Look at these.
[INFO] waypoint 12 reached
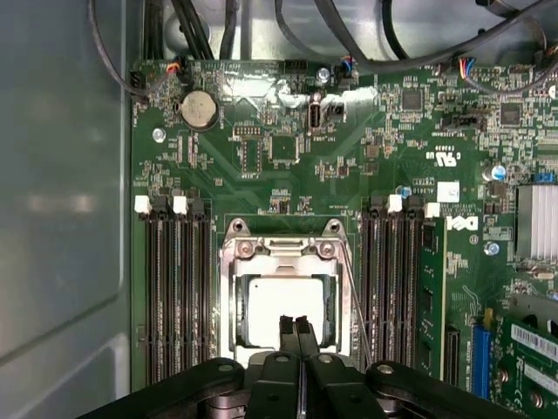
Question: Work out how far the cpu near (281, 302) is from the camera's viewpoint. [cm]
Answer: About 19.7 cm

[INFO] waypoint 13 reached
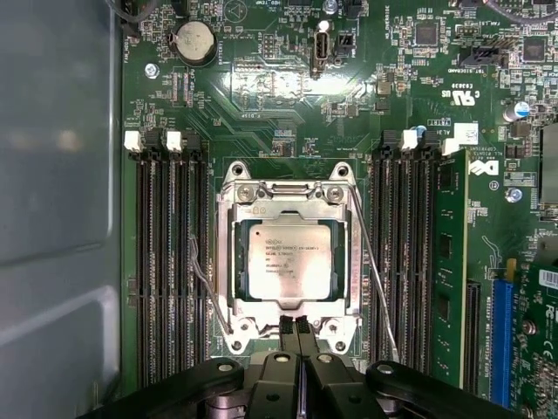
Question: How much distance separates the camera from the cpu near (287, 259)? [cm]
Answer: About 18.1 cm

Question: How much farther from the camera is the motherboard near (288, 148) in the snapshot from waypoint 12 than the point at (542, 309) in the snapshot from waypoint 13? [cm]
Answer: 4.5 cm

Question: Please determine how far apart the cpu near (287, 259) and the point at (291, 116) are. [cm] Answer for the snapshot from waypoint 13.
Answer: About 7.7 cm

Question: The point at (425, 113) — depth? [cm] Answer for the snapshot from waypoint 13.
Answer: About 18.8 cm

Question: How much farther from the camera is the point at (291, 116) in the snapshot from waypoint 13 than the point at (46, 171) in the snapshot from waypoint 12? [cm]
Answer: 5.5 cm

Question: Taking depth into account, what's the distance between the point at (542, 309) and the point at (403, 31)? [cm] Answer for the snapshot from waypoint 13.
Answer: About 15.6 cm

